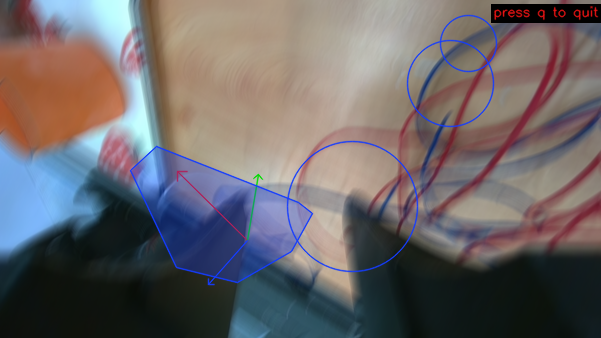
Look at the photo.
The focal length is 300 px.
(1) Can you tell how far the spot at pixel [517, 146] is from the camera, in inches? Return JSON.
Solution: {"estimate_in": 5.8}
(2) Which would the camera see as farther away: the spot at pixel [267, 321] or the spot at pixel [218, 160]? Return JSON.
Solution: {"estimate": "spot at pixel [267, 321]"}
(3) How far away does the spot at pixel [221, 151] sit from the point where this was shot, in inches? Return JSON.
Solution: {"estimate_in": 10.4}
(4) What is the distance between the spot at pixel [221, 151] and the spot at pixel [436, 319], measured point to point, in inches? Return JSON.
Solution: {"estimate_in": 9.2}
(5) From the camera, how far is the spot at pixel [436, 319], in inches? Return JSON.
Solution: {"estimate_in": 2.2}
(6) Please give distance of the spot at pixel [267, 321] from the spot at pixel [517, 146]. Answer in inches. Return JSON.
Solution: {"estimate_in": 13.1}
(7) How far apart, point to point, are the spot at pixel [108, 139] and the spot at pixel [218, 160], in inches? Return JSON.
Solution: {"estimate_in": 6.8}
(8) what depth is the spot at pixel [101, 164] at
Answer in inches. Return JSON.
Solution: {"estimate_in": 15.9}
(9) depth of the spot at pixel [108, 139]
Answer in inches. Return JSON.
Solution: {"estimate_in": 13.9}
